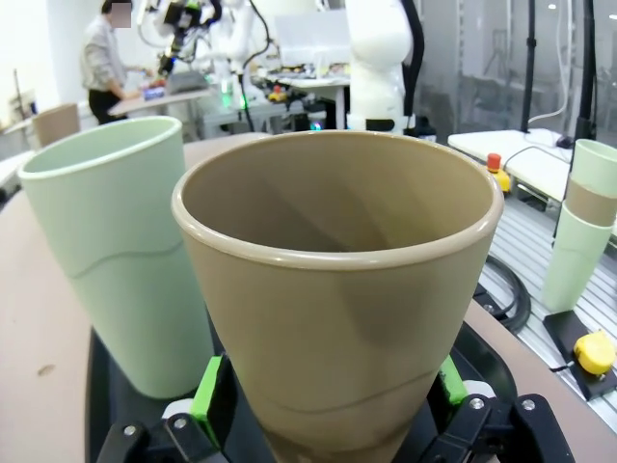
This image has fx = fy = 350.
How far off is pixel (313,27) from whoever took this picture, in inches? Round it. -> Around 74 inches.
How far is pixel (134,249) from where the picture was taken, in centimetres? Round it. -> Around 14 centimetres.
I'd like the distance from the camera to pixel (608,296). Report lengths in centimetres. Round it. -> Around 44 centimetres.
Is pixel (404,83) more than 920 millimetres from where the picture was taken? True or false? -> False.
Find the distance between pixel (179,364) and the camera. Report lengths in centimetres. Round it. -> Around 19 centimetres.
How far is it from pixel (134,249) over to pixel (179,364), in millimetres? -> Around 84 millimetres.
